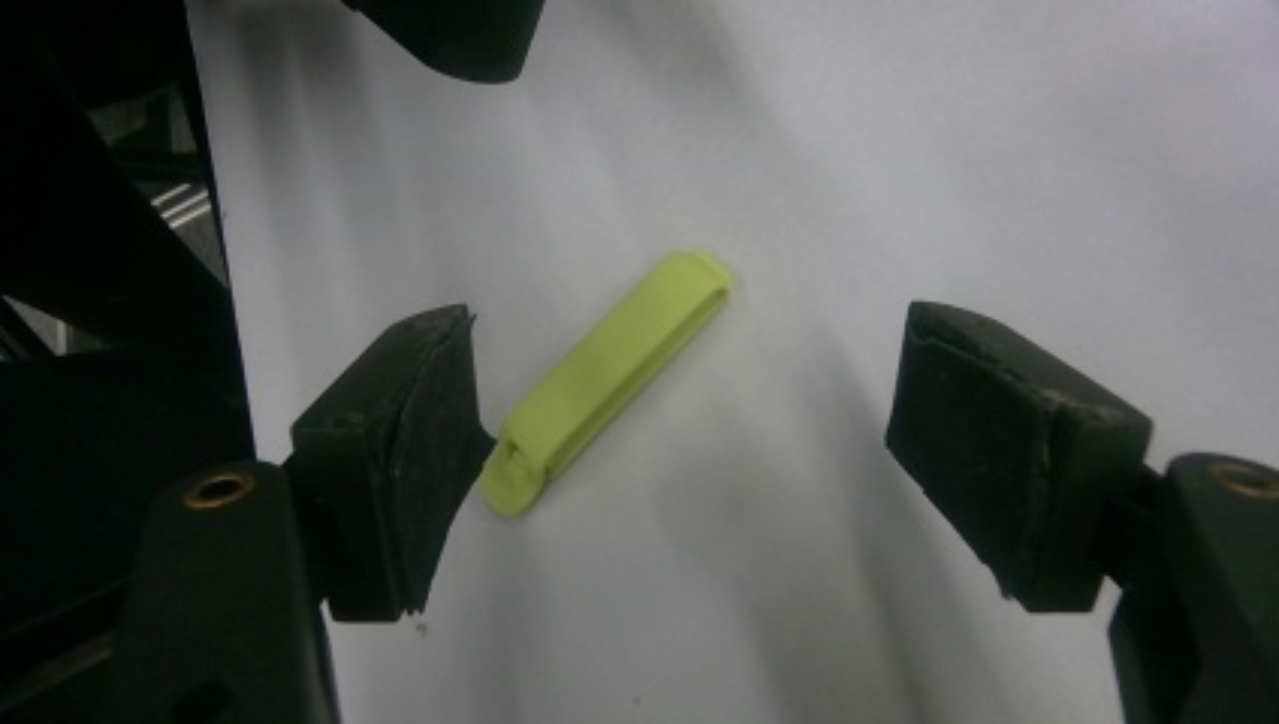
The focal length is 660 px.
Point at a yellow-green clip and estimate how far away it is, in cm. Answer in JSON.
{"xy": [604, 378], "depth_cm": 12.8}
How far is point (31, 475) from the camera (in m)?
0.170
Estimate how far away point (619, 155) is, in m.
0.157
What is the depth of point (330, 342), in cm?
16.0
